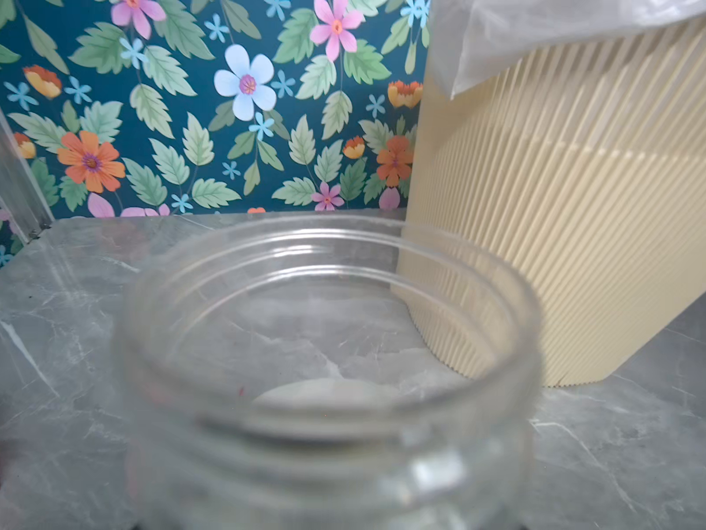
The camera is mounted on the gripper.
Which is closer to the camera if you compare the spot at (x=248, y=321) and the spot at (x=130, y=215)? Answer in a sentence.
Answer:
The spot at (x=248, y=321) is nearer.
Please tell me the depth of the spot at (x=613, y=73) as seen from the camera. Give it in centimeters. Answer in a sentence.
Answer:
The depth is 13.5 centimeters.
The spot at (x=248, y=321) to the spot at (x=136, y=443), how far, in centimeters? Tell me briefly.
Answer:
approx 13.0 centimeters
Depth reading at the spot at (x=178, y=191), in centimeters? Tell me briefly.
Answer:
47.9 centimeters, roughly.
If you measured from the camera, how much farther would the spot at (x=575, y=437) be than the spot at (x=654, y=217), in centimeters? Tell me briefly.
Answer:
Roughly 7.1 centimeters.
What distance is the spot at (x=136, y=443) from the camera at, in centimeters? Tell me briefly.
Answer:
Maybe 20.1 centimeters.
